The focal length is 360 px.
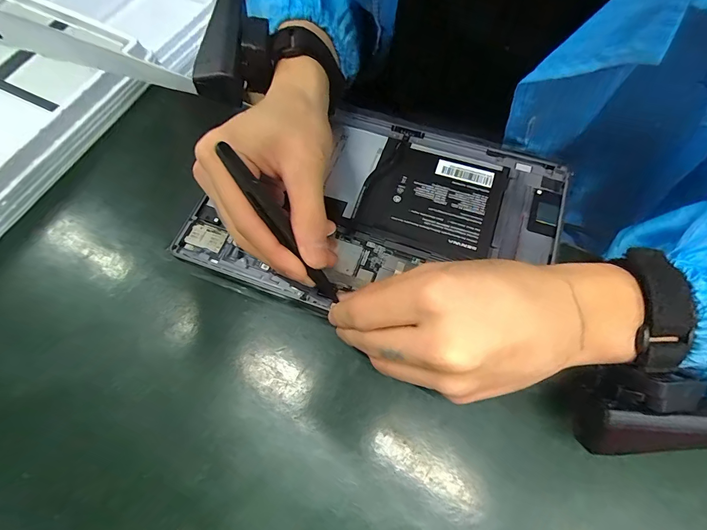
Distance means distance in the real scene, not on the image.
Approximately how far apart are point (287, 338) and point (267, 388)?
36 mm

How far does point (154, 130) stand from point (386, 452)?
363mm

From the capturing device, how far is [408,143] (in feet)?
0.960

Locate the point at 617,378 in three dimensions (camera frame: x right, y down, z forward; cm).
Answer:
(14.0, 6.0, 19.1)

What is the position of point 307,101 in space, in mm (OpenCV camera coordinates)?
(-29, -103, 228)

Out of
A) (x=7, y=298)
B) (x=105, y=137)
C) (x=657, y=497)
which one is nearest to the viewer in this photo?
(x=657, y=497)

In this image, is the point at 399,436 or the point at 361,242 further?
the point at 361,242

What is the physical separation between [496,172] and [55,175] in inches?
14.68

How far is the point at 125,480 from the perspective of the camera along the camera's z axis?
22.7 cm

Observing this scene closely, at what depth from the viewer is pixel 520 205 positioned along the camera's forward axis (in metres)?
0.268

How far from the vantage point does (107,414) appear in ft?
0.801

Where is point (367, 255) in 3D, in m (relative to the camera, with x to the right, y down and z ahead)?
(0.010, -0.006, 0.256)

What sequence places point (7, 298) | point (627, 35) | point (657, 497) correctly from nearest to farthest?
point (627, 35) < point (657, 497) < point (7, 298)

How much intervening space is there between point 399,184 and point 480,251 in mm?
79

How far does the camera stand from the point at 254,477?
8.87 inches

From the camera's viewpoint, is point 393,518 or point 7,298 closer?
point 393,518

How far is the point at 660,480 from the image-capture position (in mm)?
215

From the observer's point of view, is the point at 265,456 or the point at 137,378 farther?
the point at 137,378

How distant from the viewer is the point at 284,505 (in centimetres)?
21.9

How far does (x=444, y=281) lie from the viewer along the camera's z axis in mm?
164

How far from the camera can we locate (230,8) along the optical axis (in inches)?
9.65

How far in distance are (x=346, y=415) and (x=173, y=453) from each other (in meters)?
0.114
